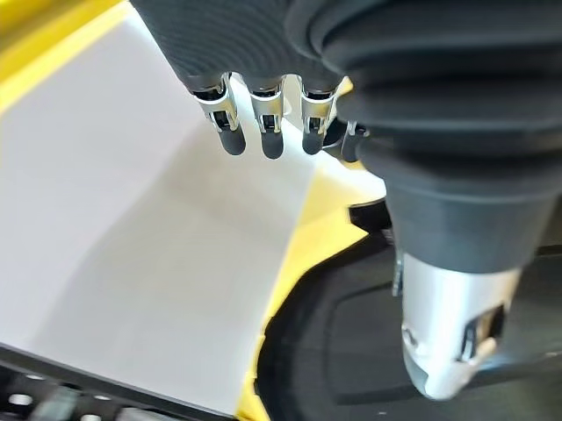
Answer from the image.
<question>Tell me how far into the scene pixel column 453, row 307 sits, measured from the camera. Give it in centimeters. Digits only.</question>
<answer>7.7</answer>
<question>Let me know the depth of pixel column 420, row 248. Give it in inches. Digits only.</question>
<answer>2.8</answer>
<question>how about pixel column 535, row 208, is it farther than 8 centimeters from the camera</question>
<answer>no</answer>
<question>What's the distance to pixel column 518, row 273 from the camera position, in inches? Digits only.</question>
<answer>2.8</answer>
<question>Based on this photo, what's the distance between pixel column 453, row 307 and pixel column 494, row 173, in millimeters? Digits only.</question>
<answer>41</answer>
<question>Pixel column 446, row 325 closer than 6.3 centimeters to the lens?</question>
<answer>no</answer>
